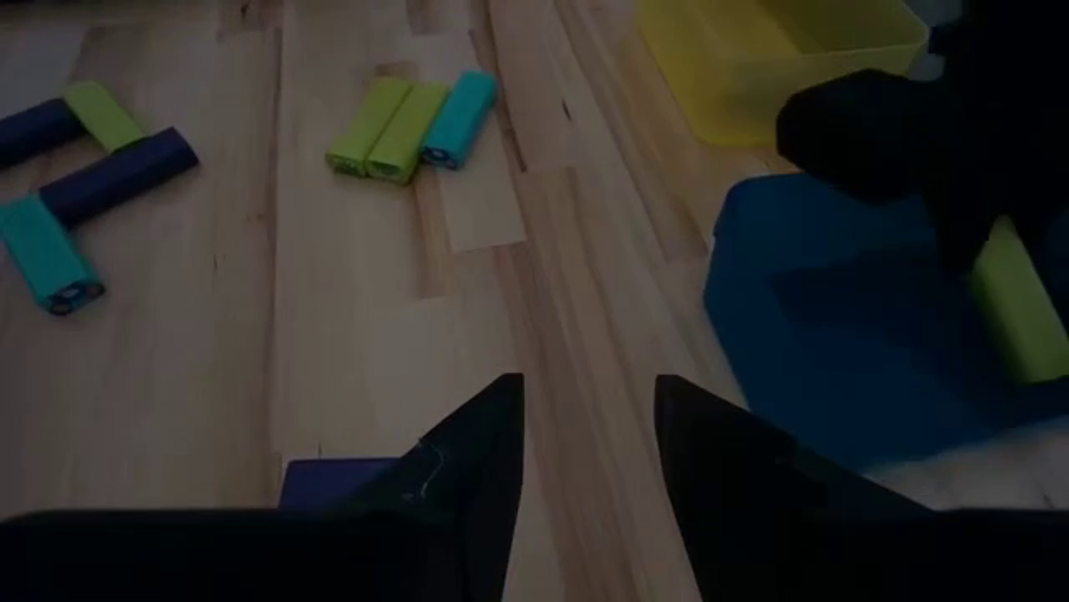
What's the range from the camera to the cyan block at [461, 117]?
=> Approx. 33.1 cm.
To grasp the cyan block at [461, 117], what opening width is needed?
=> Approx. 2.6 cm.
